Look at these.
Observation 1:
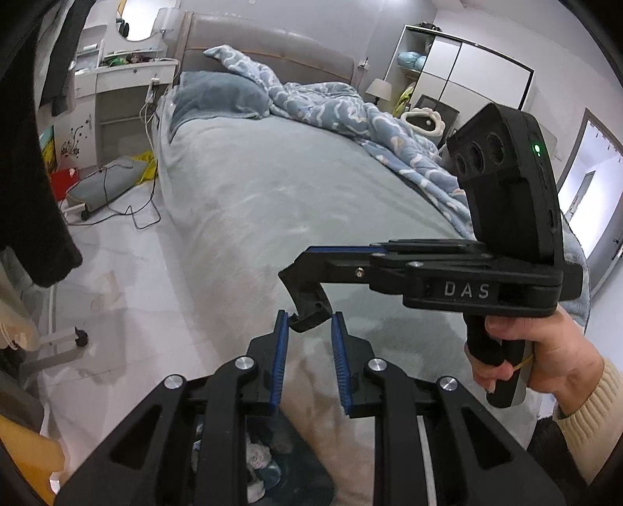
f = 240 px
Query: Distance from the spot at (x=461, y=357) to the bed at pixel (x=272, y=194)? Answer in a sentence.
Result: A straight line from the bed at pixel (x=272, y=194) to the spot at (x=461, y=357) would be 0.356 metres long.
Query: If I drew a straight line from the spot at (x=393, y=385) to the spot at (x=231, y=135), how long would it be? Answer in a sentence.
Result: In the real scene, the spot at (x=393, y=385) and the spot at (x=231, y=135) are separated by 0.651 metres, point to point.
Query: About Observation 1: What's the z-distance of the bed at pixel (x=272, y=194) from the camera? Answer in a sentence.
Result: The range from the camera to the bed at pixel (x=272, y=194) is 0.376 metres.
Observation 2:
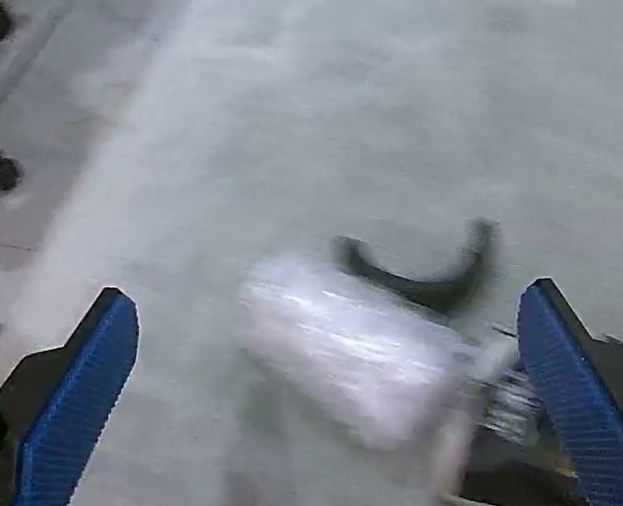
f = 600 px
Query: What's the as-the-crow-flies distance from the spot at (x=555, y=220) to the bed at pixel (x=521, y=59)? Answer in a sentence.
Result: As the crow flies, the spot at (x=555, y=220) to the bed at pixel (x=521, y=59) is 0.097 metres.
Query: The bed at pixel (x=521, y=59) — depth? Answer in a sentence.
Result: Measured from the camera, the bed at pixel (x=521, y=59) is 0.257 metres away.
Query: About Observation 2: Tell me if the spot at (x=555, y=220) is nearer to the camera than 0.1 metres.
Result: No
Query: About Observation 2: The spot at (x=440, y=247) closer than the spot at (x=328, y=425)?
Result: No
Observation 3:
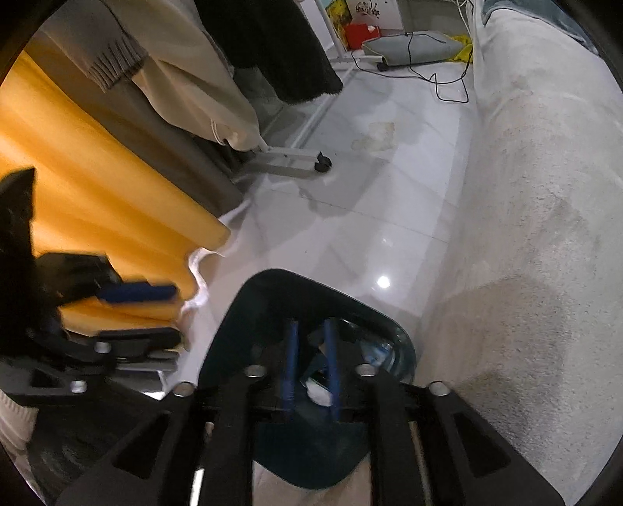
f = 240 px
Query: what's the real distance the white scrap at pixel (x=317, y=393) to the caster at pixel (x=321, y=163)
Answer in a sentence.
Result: distance from the white scrap at pixel (x=317, y=393) to the caster at pixel (x=321, y=163) is roughly 0.569 metres
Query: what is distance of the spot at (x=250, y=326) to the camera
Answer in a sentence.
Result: From the viewpoint of this photo, the spot at (x=250, y=326) is 0.309 metres away.
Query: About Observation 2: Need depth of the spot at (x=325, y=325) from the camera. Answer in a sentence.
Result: The spot at (x=325, y=325) appears at a camera distance of 0.158 metres.
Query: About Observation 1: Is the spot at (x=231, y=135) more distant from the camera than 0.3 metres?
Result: Yes
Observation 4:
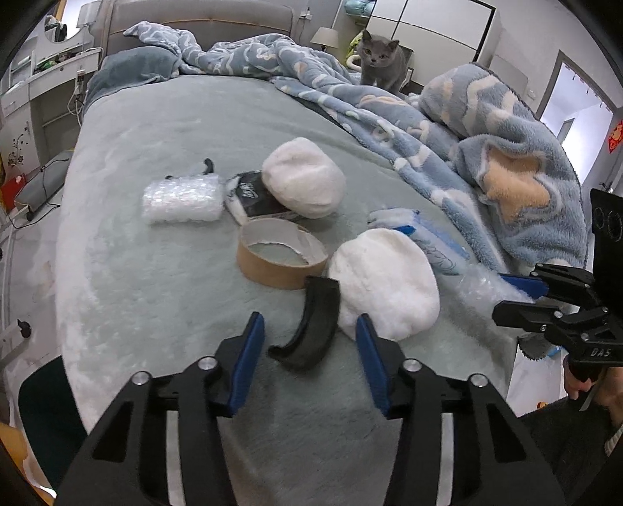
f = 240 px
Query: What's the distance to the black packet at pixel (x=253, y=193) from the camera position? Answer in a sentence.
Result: The black packet at pixel (x=253, y=193) lies at roughly 0.173 metres from the camera.
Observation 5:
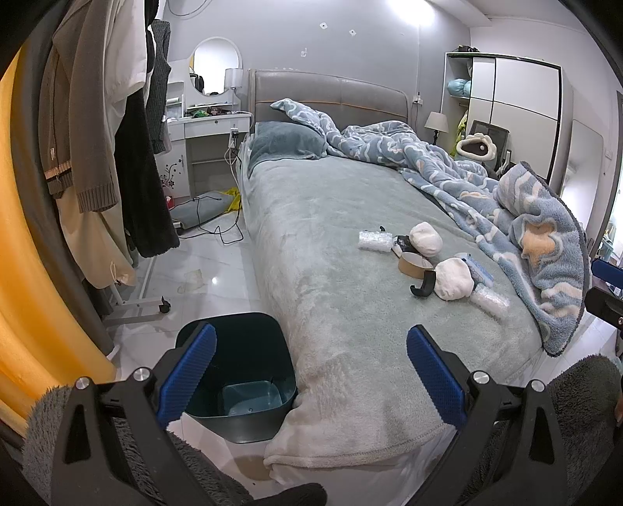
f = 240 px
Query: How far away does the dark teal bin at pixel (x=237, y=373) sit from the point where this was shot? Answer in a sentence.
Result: The distance between the lens and the dark teal bin at pixel (x=237, y=373) is 0.575 metres.
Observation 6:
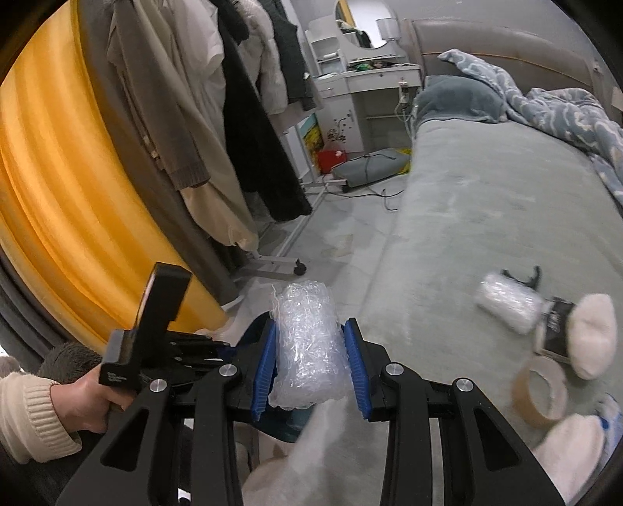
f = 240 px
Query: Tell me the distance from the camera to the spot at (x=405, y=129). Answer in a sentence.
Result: The spot at (x=405, y=129) appears at a camera distance of 1.455 metres.
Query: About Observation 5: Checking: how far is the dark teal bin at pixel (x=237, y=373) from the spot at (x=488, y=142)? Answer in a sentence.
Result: The segment joining the dark teal bin at pixel (x=237, y=373) and the spot at (x=488, y=142) has a length of 2.344 metres.
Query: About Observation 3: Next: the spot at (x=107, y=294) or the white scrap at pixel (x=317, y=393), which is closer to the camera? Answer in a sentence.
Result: Between the white scrap at pixel (x=317, y=393) and the spot at (x=107, y=294), the nearer to the camera turns out to be the spot at (x=107, y=294).
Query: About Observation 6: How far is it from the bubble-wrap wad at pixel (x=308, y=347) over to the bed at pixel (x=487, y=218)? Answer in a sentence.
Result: The actual distance between the bubble-wrap wad at pixel (x=308, y=347) and the bed at pixel (x=487, y=218) is close to 0.299 metres.
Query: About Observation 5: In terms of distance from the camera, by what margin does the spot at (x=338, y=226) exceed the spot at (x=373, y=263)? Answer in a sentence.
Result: Compared with the spot at (x=373, y=263), the spot at (x=338, y=226) is farther from the lens by 0.117 metres.
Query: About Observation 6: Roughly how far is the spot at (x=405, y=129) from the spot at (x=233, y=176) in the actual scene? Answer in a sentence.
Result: The distance from the spot at (x=405, y=129) to the spot at (x=233, y=176) is 1.465 metres.
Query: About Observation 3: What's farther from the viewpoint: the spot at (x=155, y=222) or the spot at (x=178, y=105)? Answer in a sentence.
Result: Between the spot at (x=155, y=222) and the spot at (x=178, y=105), the object deeper in the scene is the spot at (x=155, y=222).
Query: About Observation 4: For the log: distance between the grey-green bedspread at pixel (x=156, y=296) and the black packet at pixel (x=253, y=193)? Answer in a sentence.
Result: Measured point to point, the grey-green bedspread at pixel (x=156, y=296) and the black packet at pixel (x=253, y=193) are 0.102 metres apart.
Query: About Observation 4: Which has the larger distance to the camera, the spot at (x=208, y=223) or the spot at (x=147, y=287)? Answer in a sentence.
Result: Comparing how far the spot at (x=208, y=223) and the spot at (x=147, y=287) are from the camera, the farther is the spot at (x=208, y=223).
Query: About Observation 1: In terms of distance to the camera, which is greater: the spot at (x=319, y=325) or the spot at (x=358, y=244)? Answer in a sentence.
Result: Between the spot at (x=319, y=325) and the spot at (x=358, y=244), the greater distance from the camera belongs to the spot at (x=358, y=244).
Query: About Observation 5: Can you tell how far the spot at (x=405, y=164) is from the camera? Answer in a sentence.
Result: The spot at (x=405, y=164) lies at roughly 1.000 metres from the camera.
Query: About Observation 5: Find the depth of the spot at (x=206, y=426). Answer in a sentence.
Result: Judging by eye, the spot at (x=206, y=426) is 0.326 metres from the camera.
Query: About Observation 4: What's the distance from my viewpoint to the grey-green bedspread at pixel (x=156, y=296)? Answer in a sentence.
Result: The camera is separated from the grey-green bedspread at pixel (x=156, y=296) by 0.119 metres.
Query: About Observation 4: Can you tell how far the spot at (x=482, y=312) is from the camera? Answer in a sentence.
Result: From where the picture was taken, the spot at (x=482, y=312) is about 0.127 metres away.
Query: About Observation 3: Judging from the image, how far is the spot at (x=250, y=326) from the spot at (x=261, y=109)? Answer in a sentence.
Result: The 3D distance between the spot at (x=250, y=326) and the spot at (x=261, y=109) comes to 0.774 metres.
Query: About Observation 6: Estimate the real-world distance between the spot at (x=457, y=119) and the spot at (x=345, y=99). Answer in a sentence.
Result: Between the spot at (x=457, y=119) and the spot at (x=345, y=99), the distance is 0.919 metres.
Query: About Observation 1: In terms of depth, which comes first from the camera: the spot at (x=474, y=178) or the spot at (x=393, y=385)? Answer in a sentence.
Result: The nearer to the camera, of the spot at (x=474, y=178) and the spot at (x=393, y=385), is the spot at (x=393, y=385).
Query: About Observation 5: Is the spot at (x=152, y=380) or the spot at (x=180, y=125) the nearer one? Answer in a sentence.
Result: The nearer to the camera, of the spot at (x=152, y=380) and the spot at (x=180, y=125), is the spot at (x=152, y=380).
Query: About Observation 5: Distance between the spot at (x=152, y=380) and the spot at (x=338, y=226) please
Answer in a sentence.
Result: Taking depth into account, the spot at (x=152, y=380) and the spot at (x=338, y=226) are 0.462 metres apart.
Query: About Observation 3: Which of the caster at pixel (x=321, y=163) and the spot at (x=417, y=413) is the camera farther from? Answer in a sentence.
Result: Of the two, the caster at pixel (x=321, y=163) and the spot at (x=417, y=413), the farther is the caster at pixel (x=321, y=163).
